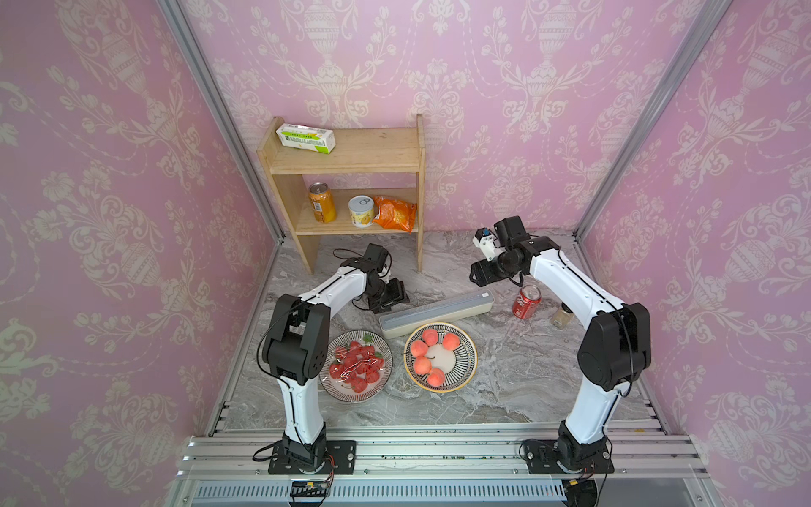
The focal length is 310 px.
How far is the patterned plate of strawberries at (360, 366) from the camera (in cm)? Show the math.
Real size ≈ 19.6 cm
Edges: (355, 402), (365, 330)
Apparent size = sqrt((365 - 355)^2 + (402 - 330)^2) = 73 px
Distance from the camera = focal length * real size / apparent size = 310 * 19.6 / 73 = 83.2 cm
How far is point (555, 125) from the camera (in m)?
0.924
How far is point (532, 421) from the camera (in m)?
0.807
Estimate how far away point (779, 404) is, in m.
0.593
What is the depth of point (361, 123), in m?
0.923
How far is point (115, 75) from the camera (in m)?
0.588
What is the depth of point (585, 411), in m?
0.599
